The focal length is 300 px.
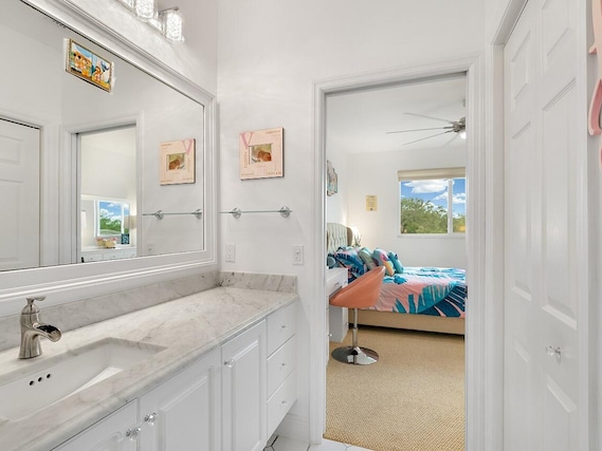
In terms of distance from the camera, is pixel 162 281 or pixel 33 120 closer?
pixel 33 120

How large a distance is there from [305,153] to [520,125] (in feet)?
3.50

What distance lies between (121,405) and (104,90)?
1.33 metres

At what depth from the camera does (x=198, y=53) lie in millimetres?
1922

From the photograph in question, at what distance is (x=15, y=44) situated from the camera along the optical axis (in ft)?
3.52

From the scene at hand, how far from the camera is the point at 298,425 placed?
1.86m

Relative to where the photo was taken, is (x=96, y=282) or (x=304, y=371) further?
(x=304, y=371)

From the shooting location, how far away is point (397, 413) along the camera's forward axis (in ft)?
6.94

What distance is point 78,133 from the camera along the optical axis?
4.20 ft

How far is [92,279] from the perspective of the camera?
130 cm

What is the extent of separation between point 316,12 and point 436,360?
309 centimetres

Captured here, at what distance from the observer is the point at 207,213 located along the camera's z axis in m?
2.01

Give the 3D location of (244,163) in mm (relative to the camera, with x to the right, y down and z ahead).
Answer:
(-369, -409, 1996)

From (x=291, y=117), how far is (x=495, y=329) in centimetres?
160

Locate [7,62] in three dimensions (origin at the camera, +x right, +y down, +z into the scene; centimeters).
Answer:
(-103, -57, 106)

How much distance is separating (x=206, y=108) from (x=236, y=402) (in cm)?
172

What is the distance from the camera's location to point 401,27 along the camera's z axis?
1.69 m

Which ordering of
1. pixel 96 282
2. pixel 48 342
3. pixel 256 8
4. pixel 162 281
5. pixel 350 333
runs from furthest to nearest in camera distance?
pixel 350 333, pixel 256 8, pixel 162 281, pixel 96 282, pixel 48 342

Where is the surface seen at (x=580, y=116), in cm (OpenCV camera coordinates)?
(64, -25, 69)

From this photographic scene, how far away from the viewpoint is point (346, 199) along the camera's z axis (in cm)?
592

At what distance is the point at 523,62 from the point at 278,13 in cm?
144

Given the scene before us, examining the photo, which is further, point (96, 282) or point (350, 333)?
point (350, 333)

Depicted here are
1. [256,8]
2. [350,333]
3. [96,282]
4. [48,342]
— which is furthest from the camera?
[350,333]
